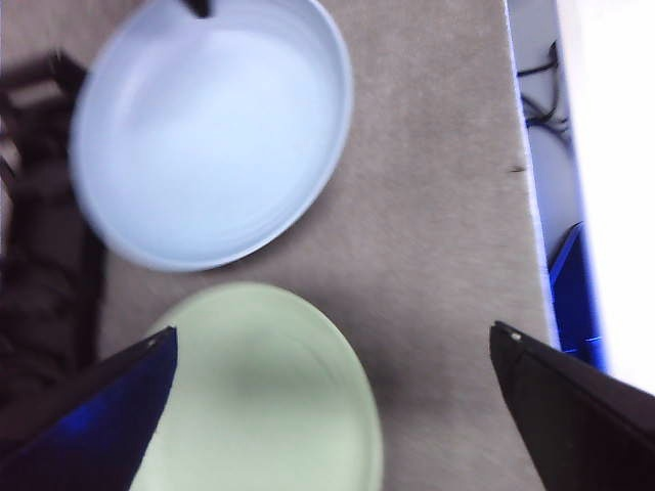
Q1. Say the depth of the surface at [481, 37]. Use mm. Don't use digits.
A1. three hundred fifty-two millimetres

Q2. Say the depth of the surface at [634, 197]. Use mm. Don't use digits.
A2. two hundred eighty-five millimetres

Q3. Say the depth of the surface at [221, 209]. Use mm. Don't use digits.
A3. three hundred eighty millimetres

